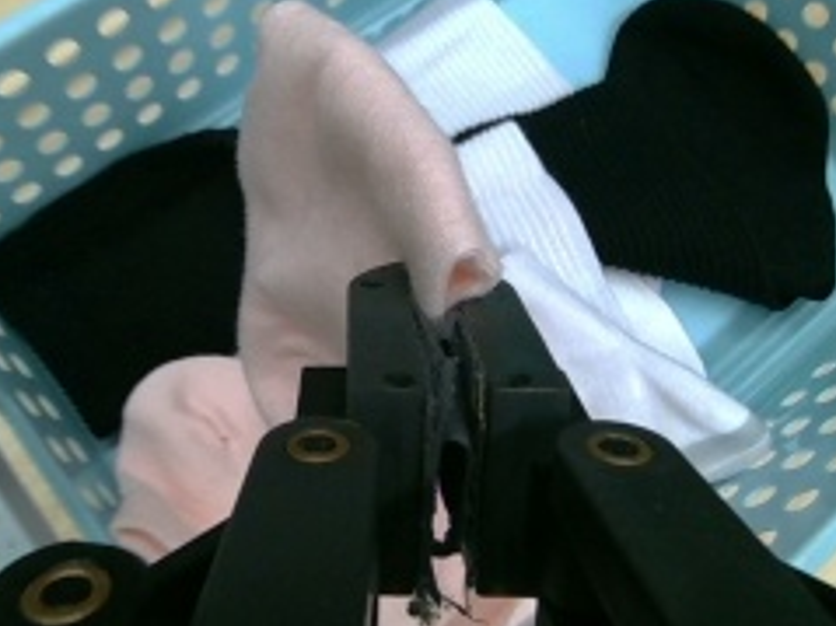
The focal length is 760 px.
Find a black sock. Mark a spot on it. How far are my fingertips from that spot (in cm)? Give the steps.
Where the fingertips would meet: pixel (425, 341), depth ≈ 11.4 cm
Black sock: pixel (110, 281), depth ≈ 24.0 cm
Forward = object depth - fingertip depth = 24.0 - 11.4 = 12.6 cm
Right of the fingertips ≈ -8.9 cm
Down from the fingertips ≈ -1.0 cm
Straight-line distance = √(forward² + right² + down²) = √(12.6² + (-8.9)² + (-1.0)²) = 15.5 cm
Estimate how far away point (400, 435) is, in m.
0.081
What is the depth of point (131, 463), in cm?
21.5
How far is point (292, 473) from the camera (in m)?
0.069
